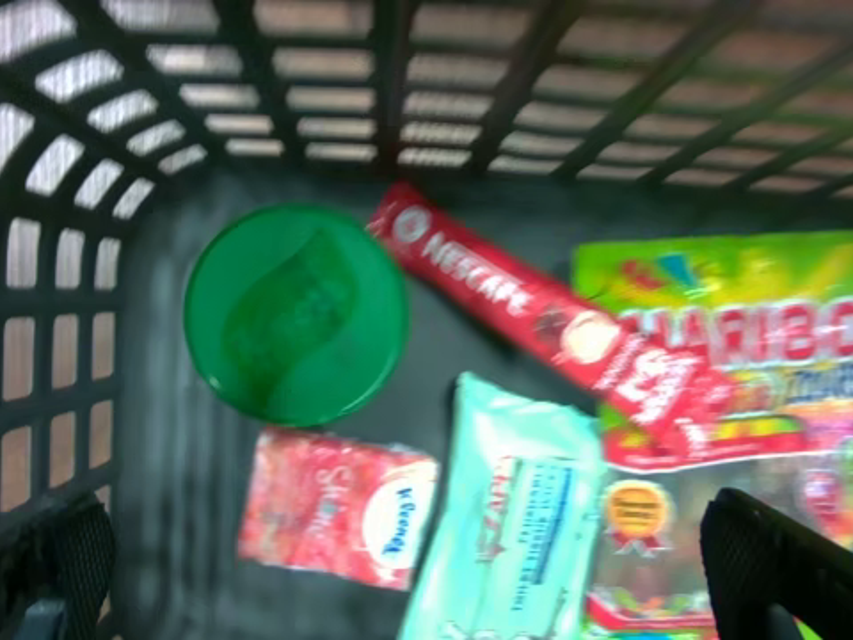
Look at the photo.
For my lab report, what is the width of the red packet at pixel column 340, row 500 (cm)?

7.3 cm

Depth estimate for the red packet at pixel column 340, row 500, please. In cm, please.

23.7 cm

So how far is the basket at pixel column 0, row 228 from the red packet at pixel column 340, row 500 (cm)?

15.3 cm

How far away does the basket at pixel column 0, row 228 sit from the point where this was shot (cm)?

17.0 cm

